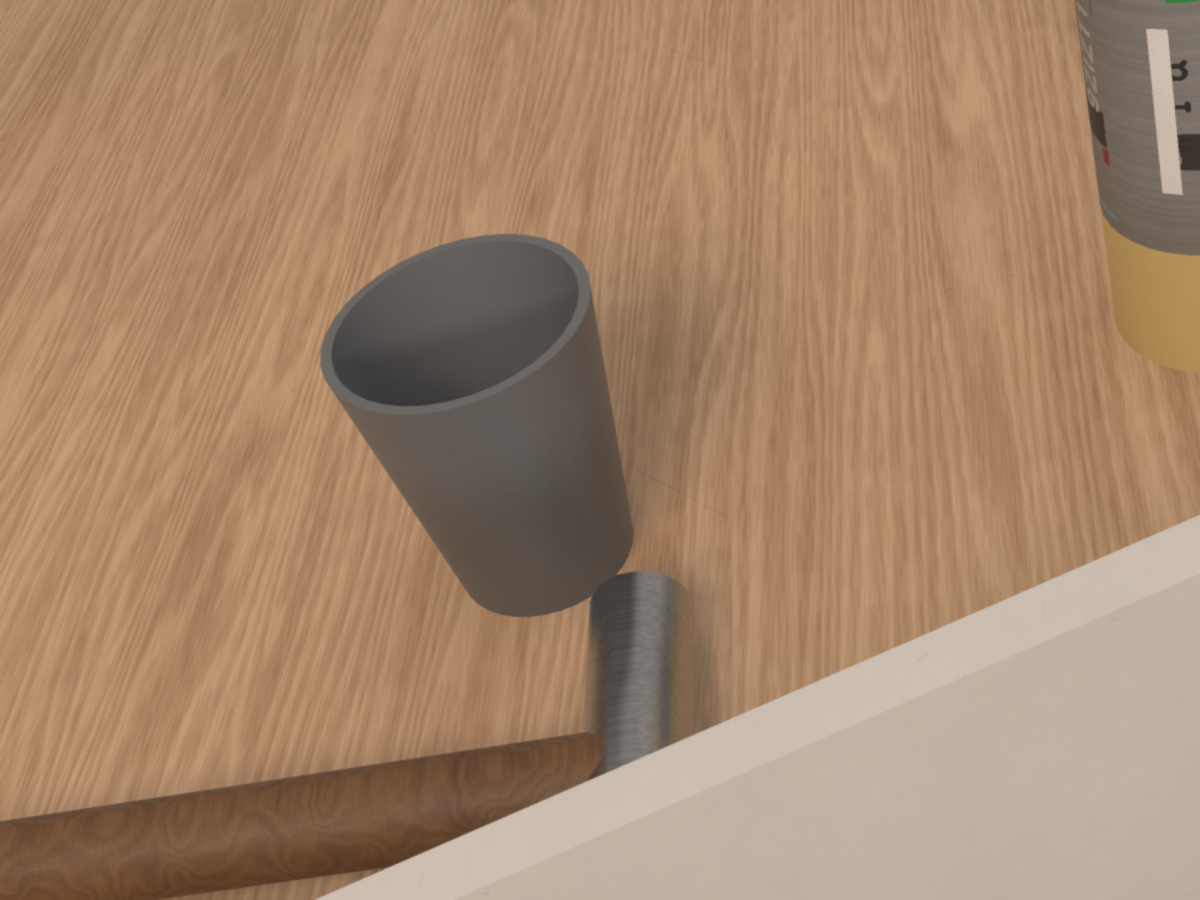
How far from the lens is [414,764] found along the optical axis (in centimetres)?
45.8

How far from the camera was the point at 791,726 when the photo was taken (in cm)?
31.0

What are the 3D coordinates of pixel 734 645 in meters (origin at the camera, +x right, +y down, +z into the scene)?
(0.034, 0.050, 0.493)

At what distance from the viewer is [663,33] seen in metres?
0.740

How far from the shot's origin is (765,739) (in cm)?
31.0

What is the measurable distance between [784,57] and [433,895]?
461mm

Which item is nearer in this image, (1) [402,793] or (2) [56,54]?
(1) [402,793]

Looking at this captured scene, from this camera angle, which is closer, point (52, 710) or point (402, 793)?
point (402, 793)

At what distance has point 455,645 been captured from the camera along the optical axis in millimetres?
521

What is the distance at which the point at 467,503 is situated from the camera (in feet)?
1.594

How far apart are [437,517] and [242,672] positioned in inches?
3.23

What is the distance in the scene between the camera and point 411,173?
71.3 centimetres

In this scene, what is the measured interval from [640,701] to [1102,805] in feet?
0.452

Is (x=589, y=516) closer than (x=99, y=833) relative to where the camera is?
No

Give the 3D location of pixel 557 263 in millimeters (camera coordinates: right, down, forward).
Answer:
(-11, -48, 499)

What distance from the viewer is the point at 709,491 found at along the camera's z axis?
1.769ft

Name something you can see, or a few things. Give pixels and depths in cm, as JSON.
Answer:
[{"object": "cup", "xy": [506, 445], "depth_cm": 47.2}]

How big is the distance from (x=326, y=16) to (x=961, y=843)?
0.586m
